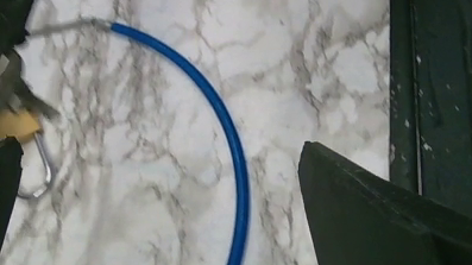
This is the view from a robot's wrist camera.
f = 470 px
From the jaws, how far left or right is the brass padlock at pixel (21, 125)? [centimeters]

It's 16.4cm left.

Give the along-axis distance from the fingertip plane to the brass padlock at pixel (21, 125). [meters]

It's 0.217m.

